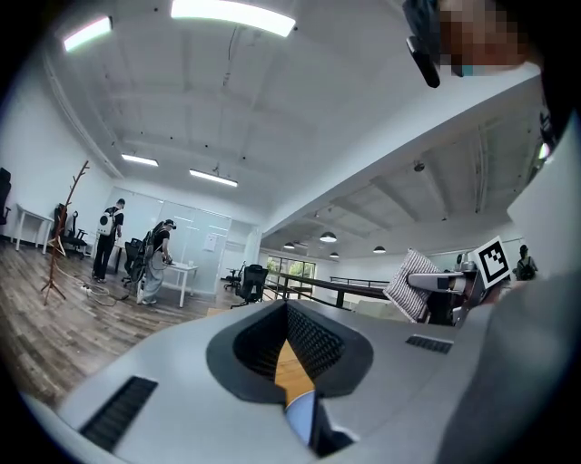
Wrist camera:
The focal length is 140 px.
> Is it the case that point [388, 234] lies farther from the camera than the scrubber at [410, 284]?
yes
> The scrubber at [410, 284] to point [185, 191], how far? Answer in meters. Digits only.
4.821
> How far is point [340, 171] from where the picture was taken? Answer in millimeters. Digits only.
1636
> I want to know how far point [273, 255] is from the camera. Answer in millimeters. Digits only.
6103
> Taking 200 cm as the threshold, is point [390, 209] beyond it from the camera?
yes
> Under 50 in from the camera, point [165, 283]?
no
